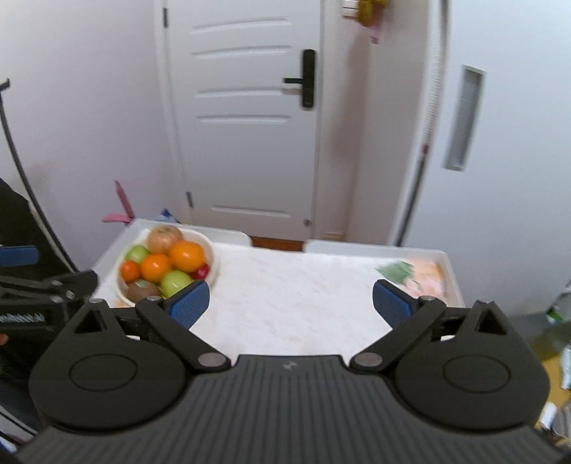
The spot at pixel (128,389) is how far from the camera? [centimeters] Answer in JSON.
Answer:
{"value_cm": 4.0}
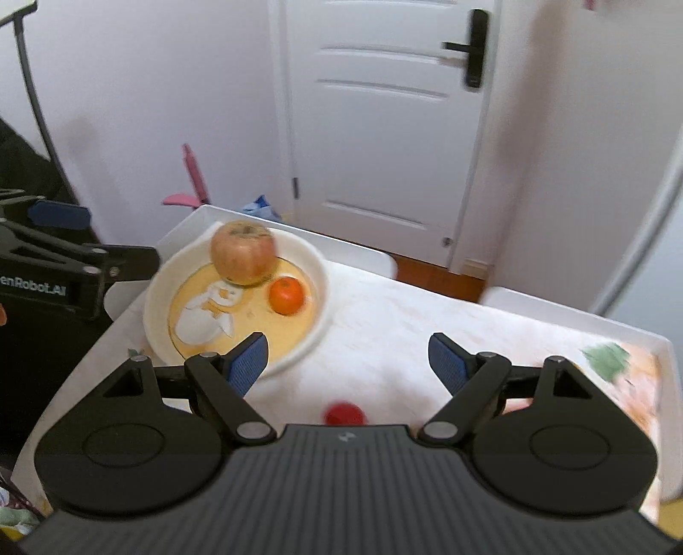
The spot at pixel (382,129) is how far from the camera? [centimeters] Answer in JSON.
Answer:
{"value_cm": 112.0}
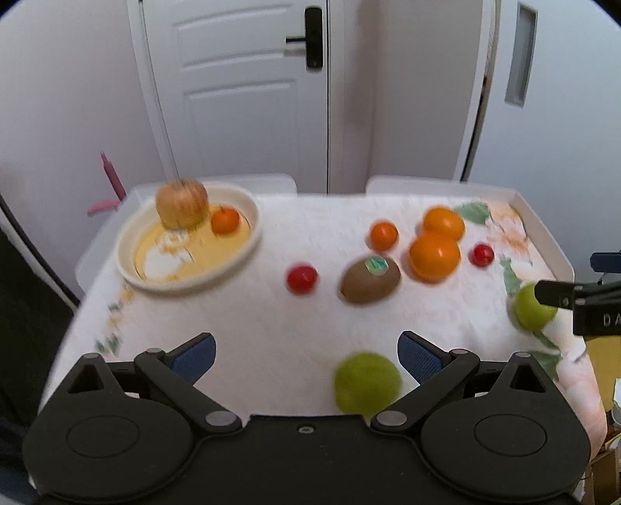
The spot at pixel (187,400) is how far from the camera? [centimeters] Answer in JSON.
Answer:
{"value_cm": 6.6}
